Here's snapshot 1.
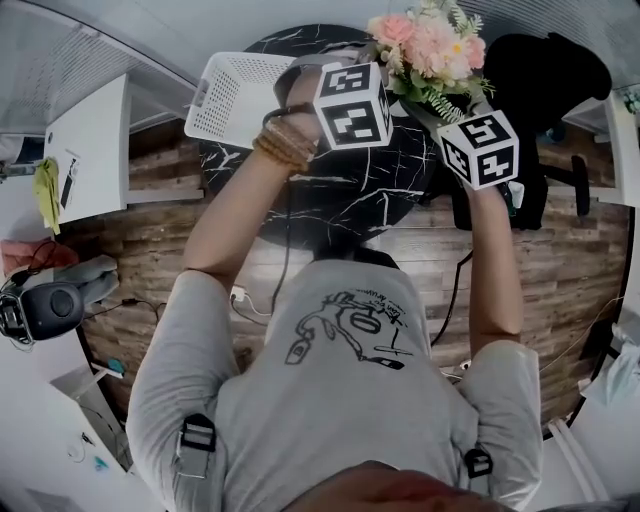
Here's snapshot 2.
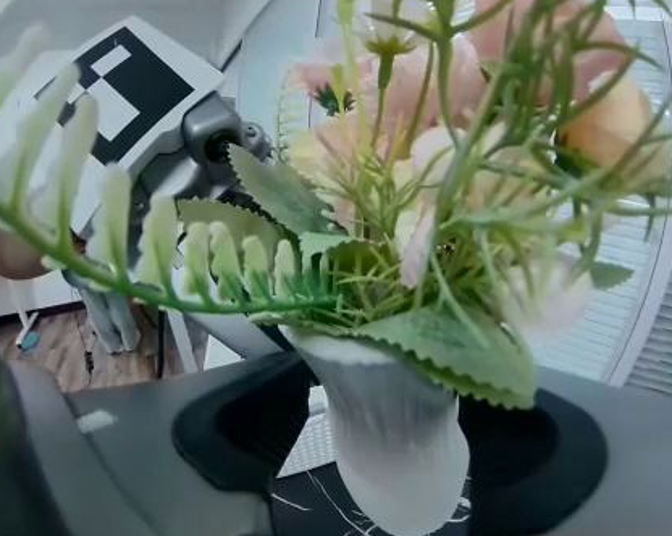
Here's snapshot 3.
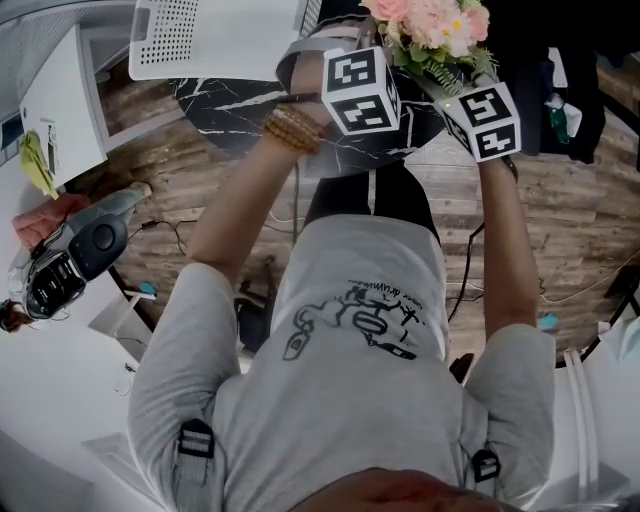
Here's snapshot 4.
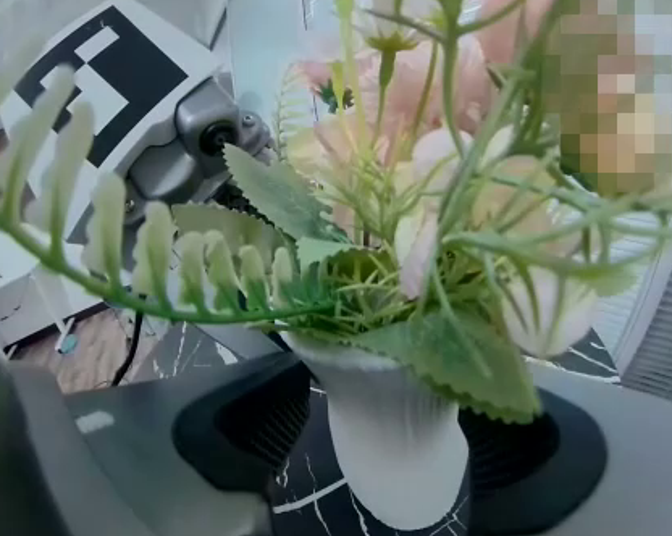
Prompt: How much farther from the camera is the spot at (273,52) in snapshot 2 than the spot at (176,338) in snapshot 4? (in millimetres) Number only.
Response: 547

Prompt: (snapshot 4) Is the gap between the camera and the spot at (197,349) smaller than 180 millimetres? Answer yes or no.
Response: No

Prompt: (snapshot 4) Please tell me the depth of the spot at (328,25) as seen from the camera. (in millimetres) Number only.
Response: 609

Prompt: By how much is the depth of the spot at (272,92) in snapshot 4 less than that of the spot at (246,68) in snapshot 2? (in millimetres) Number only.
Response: 332

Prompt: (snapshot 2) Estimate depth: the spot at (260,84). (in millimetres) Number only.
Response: 1184

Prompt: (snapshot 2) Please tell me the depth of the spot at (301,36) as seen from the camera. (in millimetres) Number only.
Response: 817

